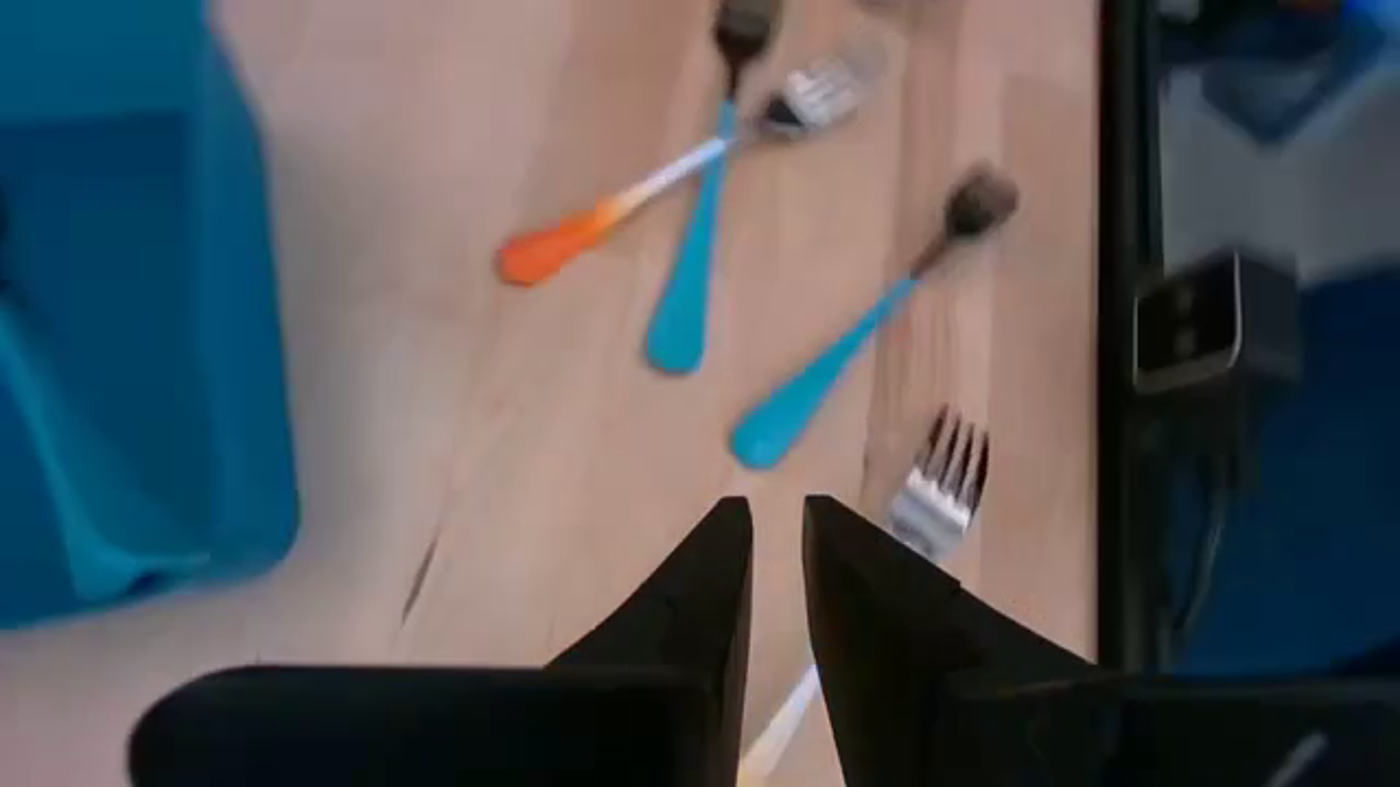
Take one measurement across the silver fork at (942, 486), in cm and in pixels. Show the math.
Real size ≈ 2.5 cm
Edges: (910, 470), (978, 504)
Size in pixels = sqrt((978 - 910)^2 + (504 - 470)^2) = 76 px
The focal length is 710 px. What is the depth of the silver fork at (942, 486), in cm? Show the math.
Distance = focal length * real size / size in pixels = 710 * 2.5 / 76 = 23.4 cm
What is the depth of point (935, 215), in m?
0.29
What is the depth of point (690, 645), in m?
0.06
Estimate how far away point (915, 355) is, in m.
0.27
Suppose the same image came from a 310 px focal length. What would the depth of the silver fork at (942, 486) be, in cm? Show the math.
Distance = focal length * real size / size in pixels = 310 * 2.5 / 76 = 10.2 cm
